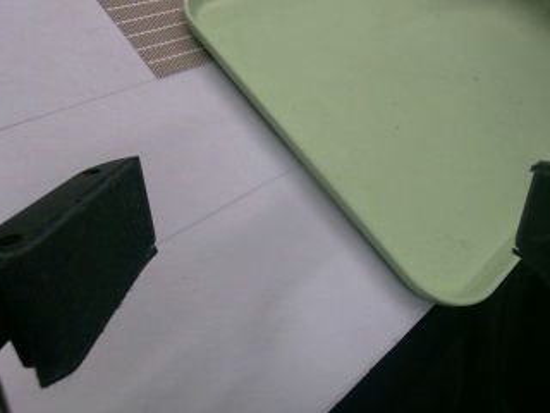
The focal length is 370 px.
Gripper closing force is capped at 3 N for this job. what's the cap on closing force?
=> The closing force is capped at 3 N.
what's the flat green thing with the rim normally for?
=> Carrying or holding items
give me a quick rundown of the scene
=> A pale green tray with a raised rim and rounded corners sits at the upper right, partly out of frame. Under and beside it is a white surface with thin lines across it, plus a bit of tan woven material with light stripes at the top. Dark gripper fingers show at the left and right edges.
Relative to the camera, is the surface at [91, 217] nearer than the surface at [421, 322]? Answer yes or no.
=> Yes
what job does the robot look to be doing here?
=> It's not clear from this frame, since the gripper is open with nothing held between its jaws.
